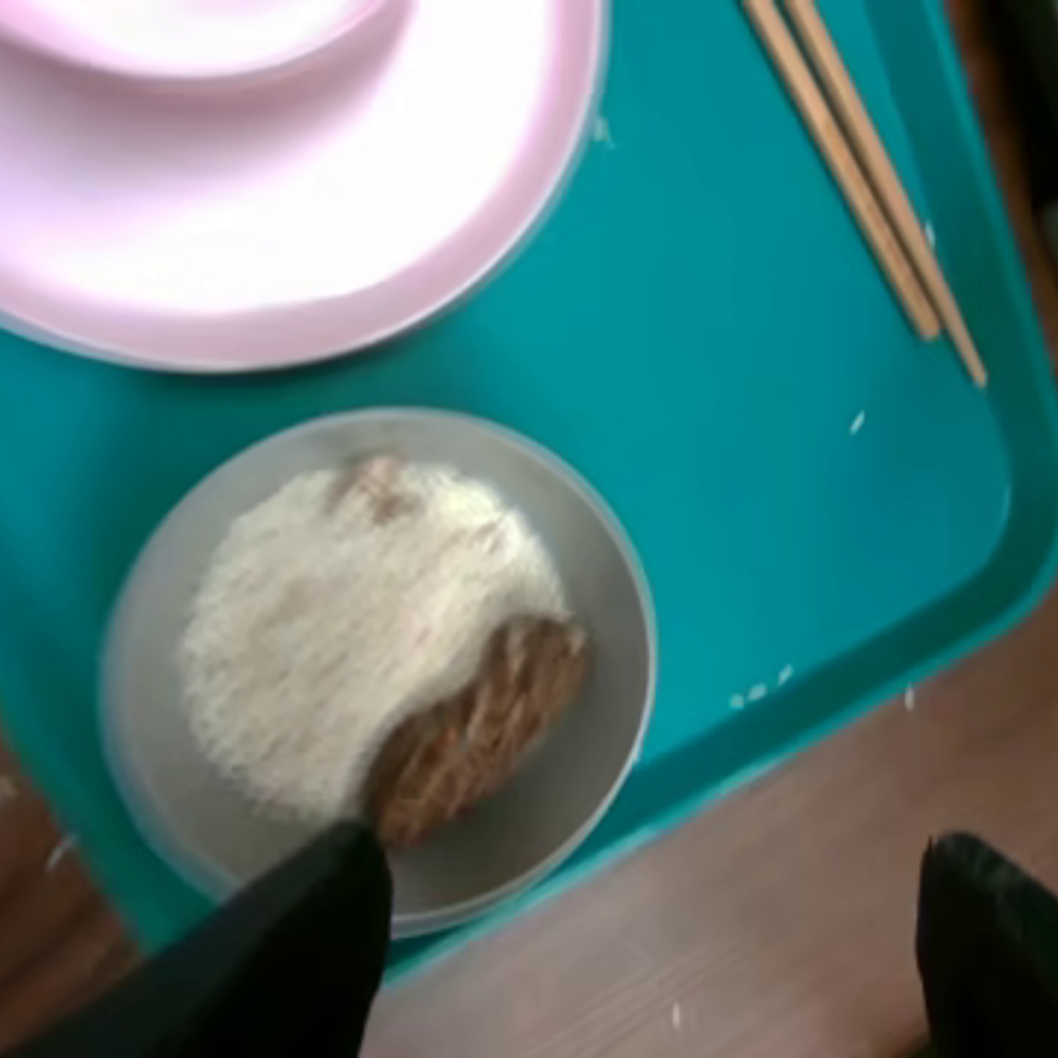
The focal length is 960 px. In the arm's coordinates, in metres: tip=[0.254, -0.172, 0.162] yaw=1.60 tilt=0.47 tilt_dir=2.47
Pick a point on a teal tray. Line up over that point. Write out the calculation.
Teal tray: at (686, 339)
Going straight down, the gripper lands at: (458, 599)
Gap right in the picture ≈ 0.068 m
Gap up in the picture ≈ 0.070 m
Picture right, in the arm's axes = (cos(yaw), sin(yaw)) = (cos(1.60), sin(1.60)) = (-0.029, 1.000)
Picture up, in the arm's axes = (-sin(yaw), cos(yaw)) = (-1.000, -0.029)
Move = gap right · picture right + gap up · picture up = 0.068 · (-0.029, 1.000) + 0.070 · (-1.000, -0.029) = (-0.072, 0.066) m
New position = tip + move = (0.254, -0.172) + (-0.072, 0.066) = (0.182, -0.106) m
Distance to move = √((-0.072)² + 0.066²) = 0.098 m
Lined up before the move (within 0.02 m)? 0.098 ≥ 0.02, so no
